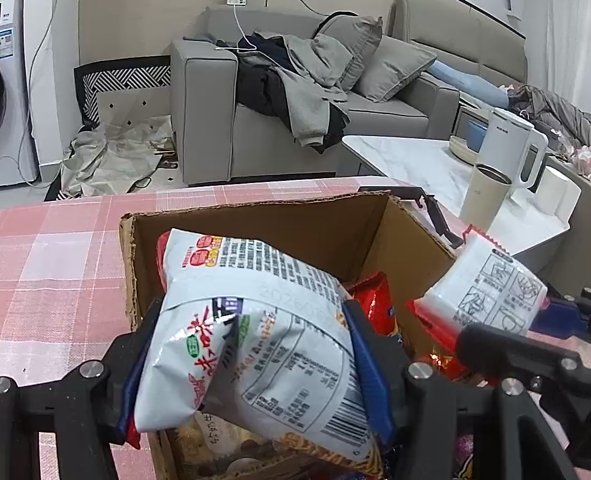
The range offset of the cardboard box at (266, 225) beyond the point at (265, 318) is 14 centimetres.
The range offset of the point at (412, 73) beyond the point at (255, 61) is 29 centimetres.
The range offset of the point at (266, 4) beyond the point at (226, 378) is 143 centimetres.
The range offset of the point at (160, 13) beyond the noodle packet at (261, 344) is 126 centimetres.
